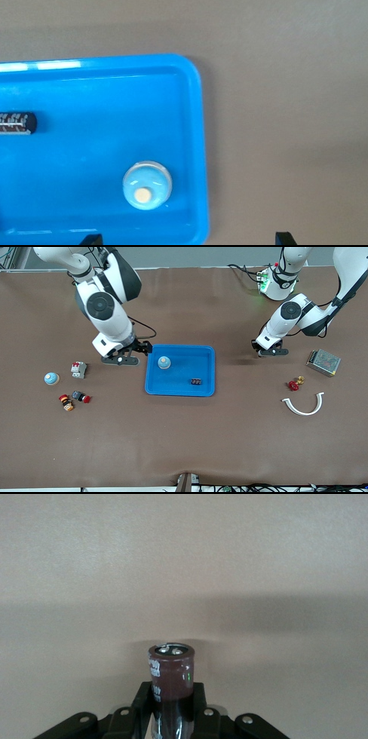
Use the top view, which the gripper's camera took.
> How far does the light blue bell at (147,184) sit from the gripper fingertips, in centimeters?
I'd put it at 21 cm.
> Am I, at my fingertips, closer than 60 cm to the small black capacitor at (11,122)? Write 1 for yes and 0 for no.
1
